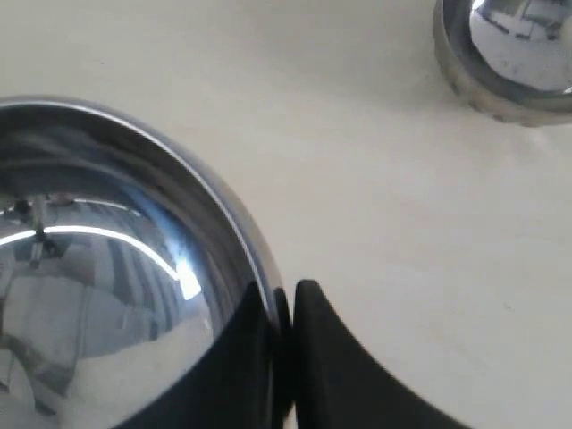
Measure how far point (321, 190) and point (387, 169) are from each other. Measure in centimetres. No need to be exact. 5 centimetres
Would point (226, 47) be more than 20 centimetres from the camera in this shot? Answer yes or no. yes
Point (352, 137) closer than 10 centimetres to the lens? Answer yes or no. no
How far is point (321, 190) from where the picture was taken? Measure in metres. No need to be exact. 0.32 metres
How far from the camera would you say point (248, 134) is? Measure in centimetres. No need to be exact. 33 centimetres
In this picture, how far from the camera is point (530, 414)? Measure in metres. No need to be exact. 0.28 metres
